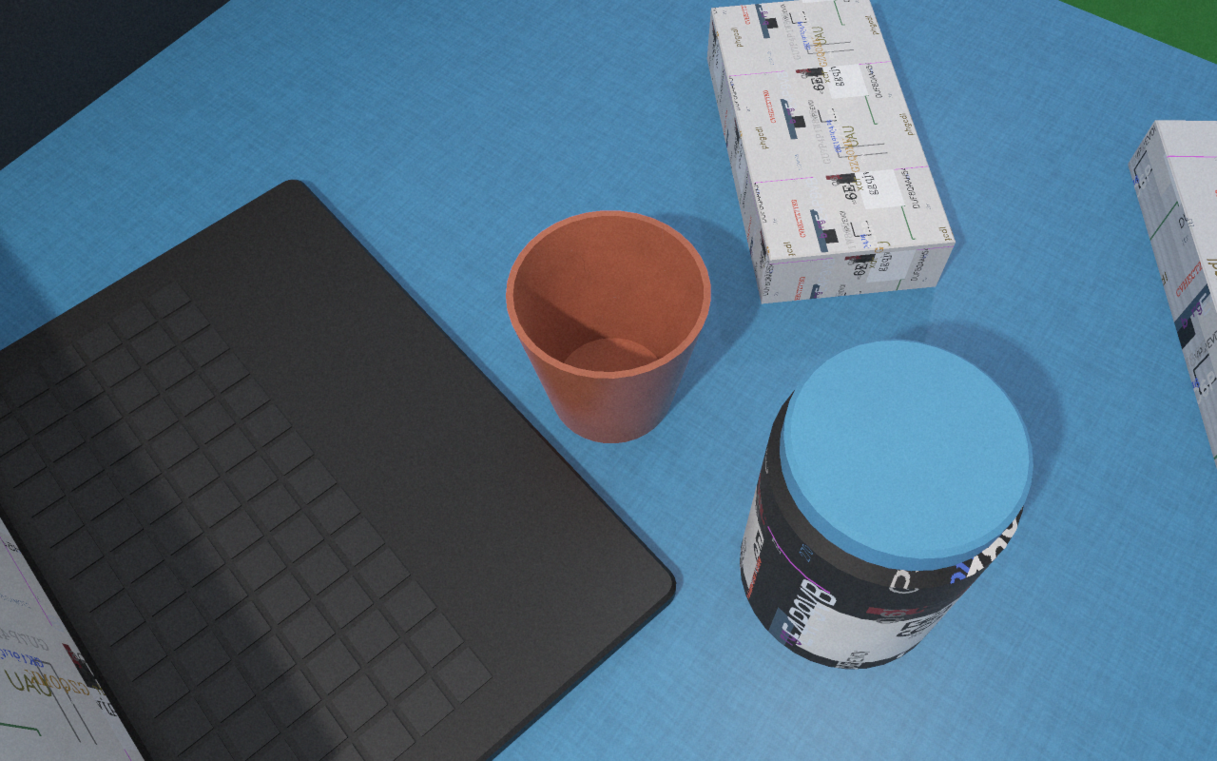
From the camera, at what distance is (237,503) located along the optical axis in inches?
17.30

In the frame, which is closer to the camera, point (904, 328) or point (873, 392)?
point (873, 392)

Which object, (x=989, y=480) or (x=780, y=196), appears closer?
(x=989, y=480)

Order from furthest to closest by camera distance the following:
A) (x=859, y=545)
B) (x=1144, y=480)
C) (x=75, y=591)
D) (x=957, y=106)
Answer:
(x=957, y=106)
(x=1144, y=480)
(x=75, y=591)
(x=859, y=545)

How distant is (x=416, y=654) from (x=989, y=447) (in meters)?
0.236

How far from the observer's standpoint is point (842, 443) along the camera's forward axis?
32.1 cm

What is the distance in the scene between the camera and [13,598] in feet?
1.261

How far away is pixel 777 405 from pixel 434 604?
18.3 cm

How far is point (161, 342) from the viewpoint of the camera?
483 mm

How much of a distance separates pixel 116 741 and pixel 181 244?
25.4 centimetres

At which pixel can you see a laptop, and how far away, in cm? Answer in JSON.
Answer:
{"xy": [287, 520], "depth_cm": 43.6}

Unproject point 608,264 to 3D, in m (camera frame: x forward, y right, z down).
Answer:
(0.451, 0.000, -0.053)

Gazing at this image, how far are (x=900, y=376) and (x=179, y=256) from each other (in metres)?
0.371

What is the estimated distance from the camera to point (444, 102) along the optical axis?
0.580m

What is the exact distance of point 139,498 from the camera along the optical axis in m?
0.442

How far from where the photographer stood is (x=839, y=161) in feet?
1.640

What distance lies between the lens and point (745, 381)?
18.90 inches

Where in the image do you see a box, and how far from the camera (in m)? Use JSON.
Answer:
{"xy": [823, 152], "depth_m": 0.503}

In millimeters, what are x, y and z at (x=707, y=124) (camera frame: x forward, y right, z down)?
(566, 57, -146)
